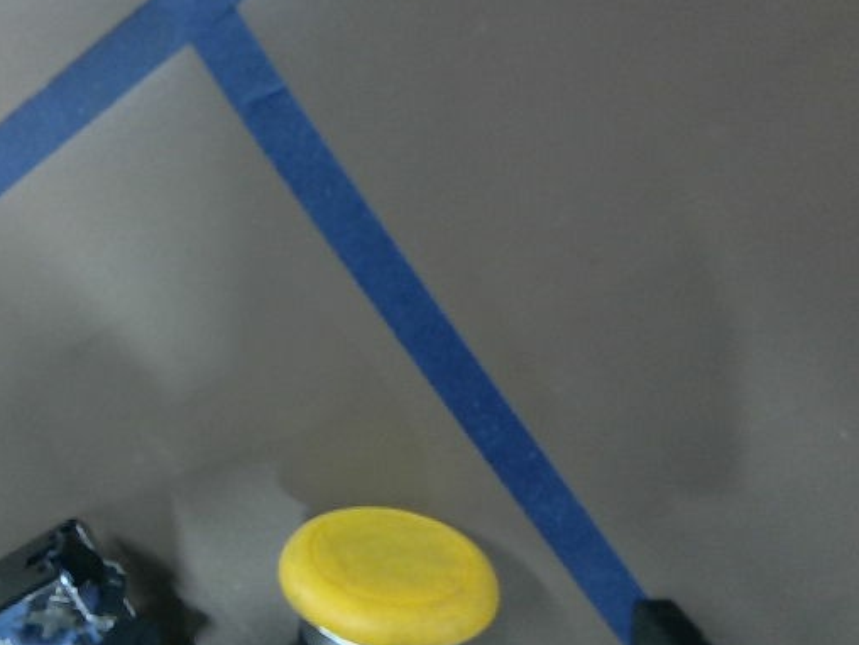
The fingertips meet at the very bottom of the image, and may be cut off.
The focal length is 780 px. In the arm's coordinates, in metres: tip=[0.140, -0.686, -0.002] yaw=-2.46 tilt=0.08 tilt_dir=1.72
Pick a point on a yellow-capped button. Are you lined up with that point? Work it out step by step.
Yellow-capped button: at (389, 576)
Going straight down, the gripper lands at: (385, 623)
Gap right in the picture ≈ 0.001 m
Gap up in the picture ≈ 0.020 m
Picture right, in the arm's axes = (cos(yaw), sin(yaw)) = (cos(-2.46), sin(-2.46)) = (-0.777, -0.630)
Picture up, in the arm's axes = (-sin(yaw), cos(yaw)) = (0.630, -0.777)
Move = gap right × picture right + gap up × picture up = 0.001 × (-0.777, -0.630) + 0.020 × (0.630, -0.777) = (0.012, -0.016) m
Target = tip + move = (0.140, -0.686) + (0.012, -0.016) = (0.152, -0.702) m
Length of the move = √(0.012² + (-0.016)²) = 0.02000 m
Lined up (within 0.02 m)? 0.02000 ≥ 0.02, so no
